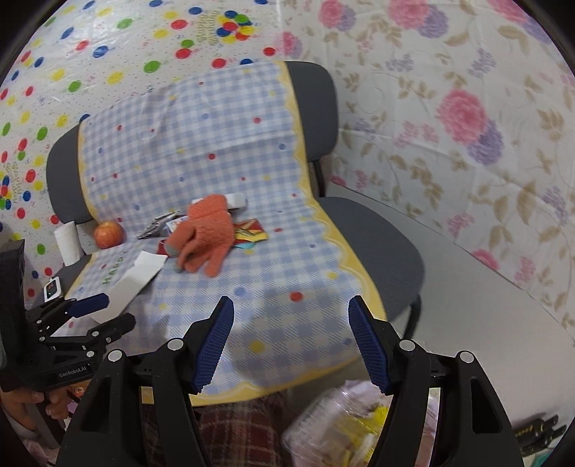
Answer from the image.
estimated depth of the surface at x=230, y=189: 49.4 centimetres
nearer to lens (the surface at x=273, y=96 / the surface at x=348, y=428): the surface at x=348, y=428
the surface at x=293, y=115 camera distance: 43.7 centimetres
